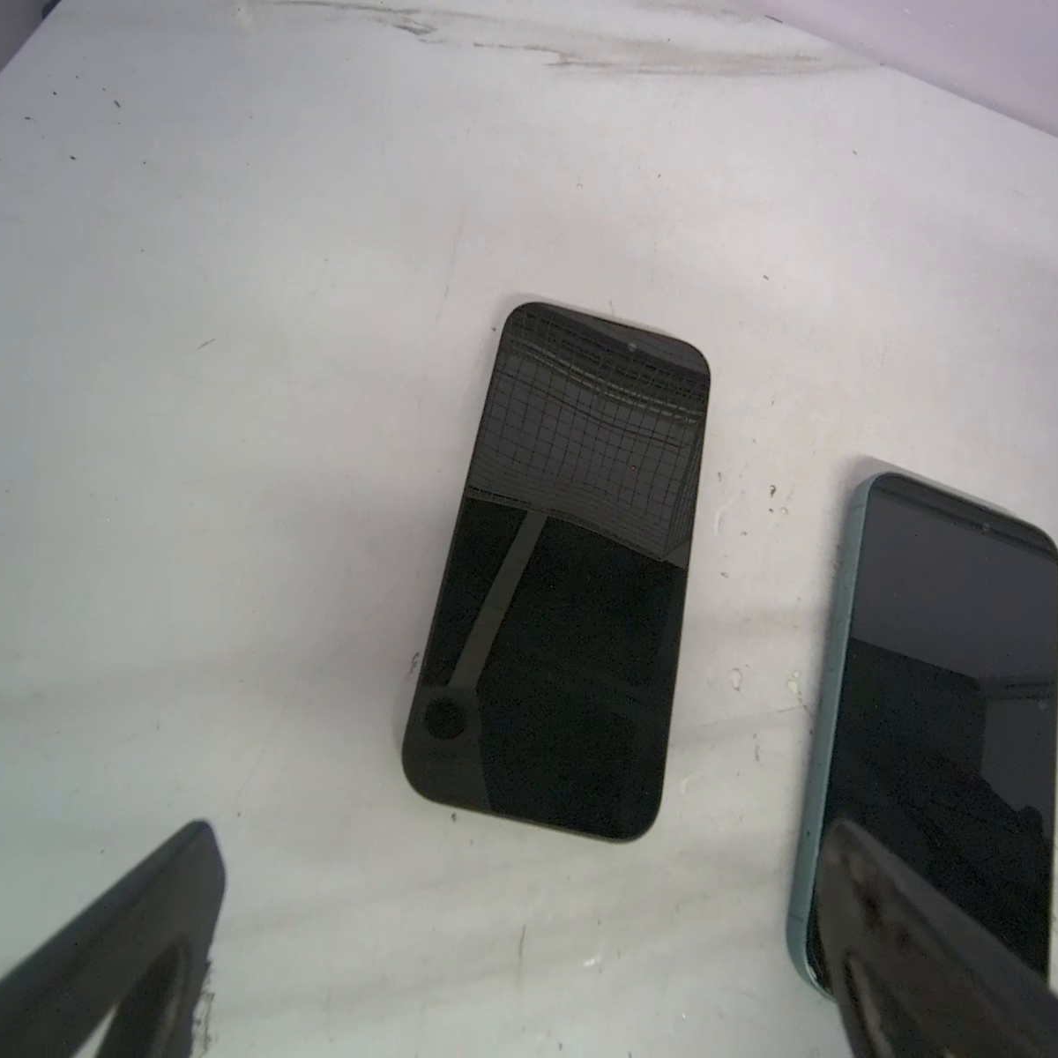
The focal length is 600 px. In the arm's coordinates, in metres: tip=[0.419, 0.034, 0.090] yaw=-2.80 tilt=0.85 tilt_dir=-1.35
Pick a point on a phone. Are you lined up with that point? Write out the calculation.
Phone: at (938, 711)
Going straight down, the gripper lands at: (483, 828)
Gap right in the image ≈ 0.139 m
Gap up in the image ≈ 0.029 m
Image right, in the arm's axes = (cos(yaw), sin(yaw)) = (cos(-2.80), sin(-2.80)) = (-0.942, -0.335)
Image up, in the arm's axes = (-sin(yaw), cos(yaw)) = (0.335, -0.942)
Move = gap right × image right + gap up × image up = 0.139 × (-0.942, -0.335) + 0.029 × (0.335, -0.942) = (-0.121, -0.074) m
Target = tip + move = (0.419, 0.034) + (-0.121, -0.074) = (0.298, -0.040) m
Length of the move = √((-0.121)² + (-0.074)²) = 0.142 m
Lined up (within 0.02 m)? 0.142 ≥ 0.02, so no
